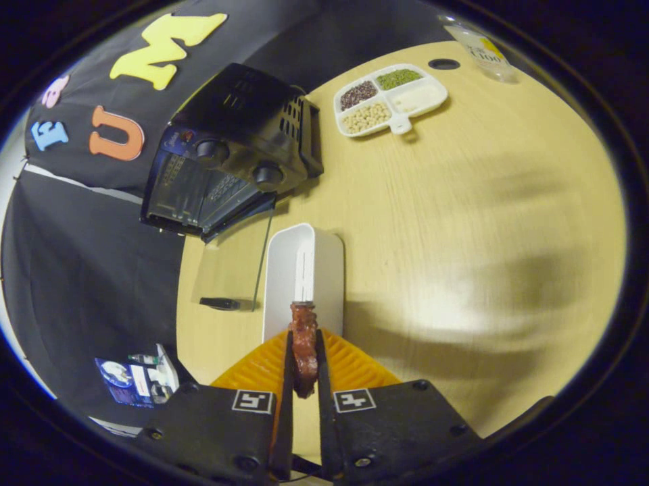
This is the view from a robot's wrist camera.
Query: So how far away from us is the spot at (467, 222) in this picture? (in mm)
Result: 145 millimetres or so.
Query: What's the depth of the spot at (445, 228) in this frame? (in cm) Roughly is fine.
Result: Looks like 16 centimetres.
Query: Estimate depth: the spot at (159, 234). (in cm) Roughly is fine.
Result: About 88 centimetres.
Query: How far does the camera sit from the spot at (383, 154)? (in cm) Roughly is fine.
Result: Maybe 22 centimetres.
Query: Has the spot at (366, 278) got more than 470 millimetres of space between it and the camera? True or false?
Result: False.
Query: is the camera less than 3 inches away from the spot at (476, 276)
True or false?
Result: False.
